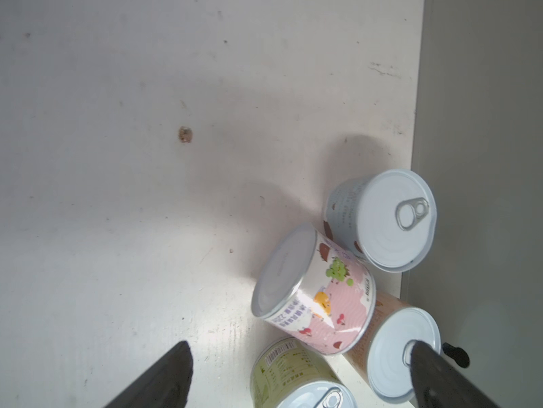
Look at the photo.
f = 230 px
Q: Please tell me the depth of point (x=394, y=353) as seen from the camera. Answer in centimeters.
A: 16.5 centimetres
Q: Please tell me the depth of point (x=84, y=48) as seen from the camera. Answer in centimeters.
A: 19.2 centimetres
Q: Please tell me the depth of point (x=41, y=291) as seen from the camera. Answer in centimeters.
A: 18.0 centimetres
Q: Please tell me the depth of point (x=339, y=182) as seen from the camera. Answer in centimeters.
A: 22.4 centimetres
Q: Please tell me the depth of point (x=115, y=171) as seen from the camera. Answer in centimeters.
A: 19.1 centimetres
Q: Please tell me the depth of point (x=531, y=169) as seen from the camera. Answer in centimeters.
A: 15.0 centimetres
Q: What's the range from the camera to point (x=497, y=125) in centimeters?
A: 17.8 centimetres
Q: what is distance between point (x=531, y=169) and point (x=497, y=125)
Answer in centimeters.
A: 4.7 centimetres
